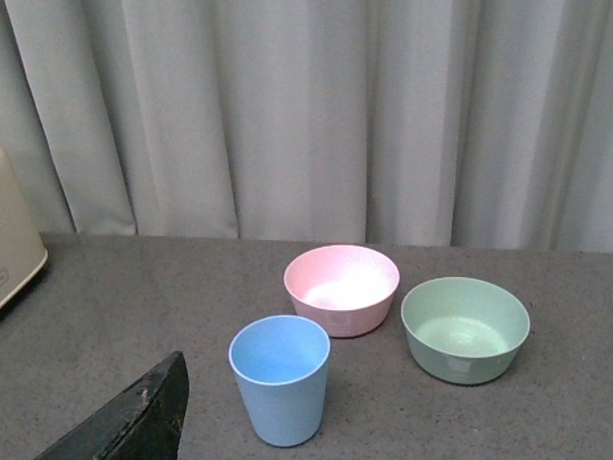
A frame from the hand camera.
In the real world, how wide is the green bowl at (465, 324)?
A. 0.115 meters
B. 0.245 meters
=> A
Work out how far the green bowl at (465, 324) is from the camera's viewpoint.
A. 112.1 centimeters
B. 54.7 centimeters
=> B
